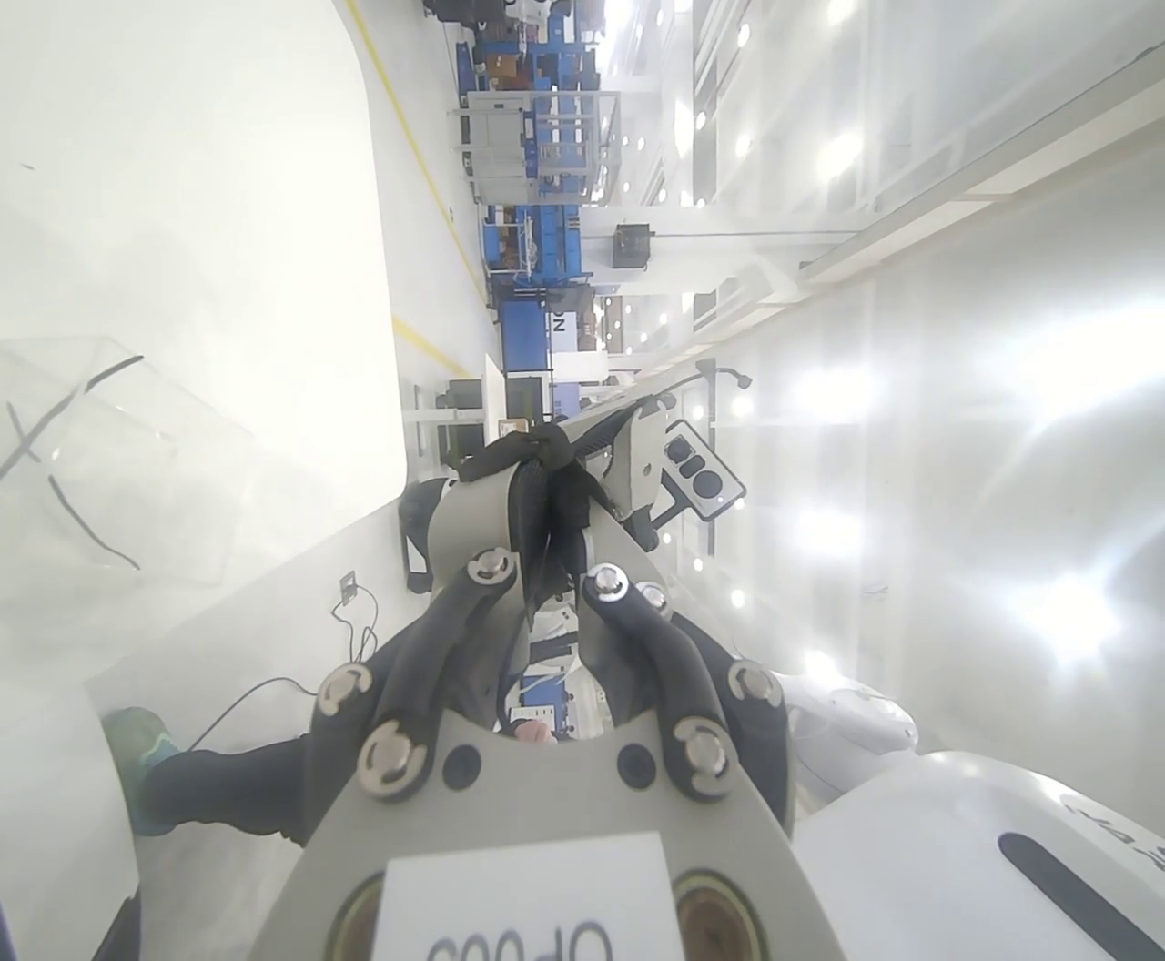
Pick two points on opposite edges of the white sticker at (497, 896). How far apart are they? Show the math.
Actual span ≈ 3.4 cm
Opposite edges: (382, 896), (672, 896)
Span in the image = 672 − 382 = 290 px
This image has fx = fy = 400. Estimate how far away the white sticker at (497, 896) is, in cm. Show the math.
Depth = focal length × actual span / span in the image = 400 × 3.4 / 290 = 4.7 cm
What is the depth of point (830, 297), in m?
4.54
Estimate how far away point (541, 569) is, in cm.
11.9
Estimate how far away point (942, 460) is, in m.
3.49
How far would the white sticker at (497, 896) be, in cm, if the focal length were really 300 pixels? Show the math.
Depth = focal length × actual span / span in the image = 300 × 3.4 / 290 = 3.5 cm
